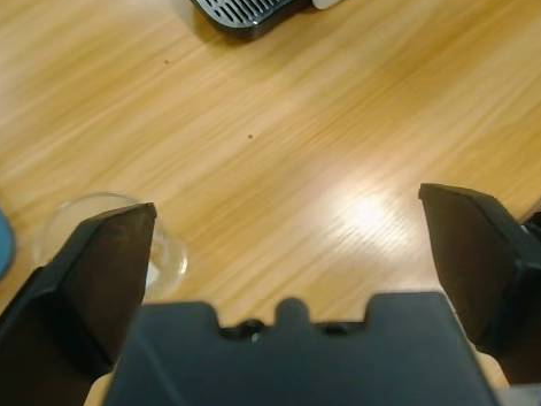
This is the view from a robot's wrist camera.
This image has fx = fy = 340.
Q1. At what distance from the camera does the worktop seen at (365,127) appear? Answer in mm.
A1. 323 millimetres

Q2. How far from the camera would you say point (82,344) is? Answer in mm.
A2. 80 millimetres

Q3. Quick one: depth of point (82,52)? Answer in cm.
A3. 31.2 centimetres

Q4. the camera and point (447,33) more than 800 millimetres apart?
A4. no

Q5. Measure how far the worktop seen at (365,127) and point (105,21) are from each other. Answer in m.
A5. 0.253 metres

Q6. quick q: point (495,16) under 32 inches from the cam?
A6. yes

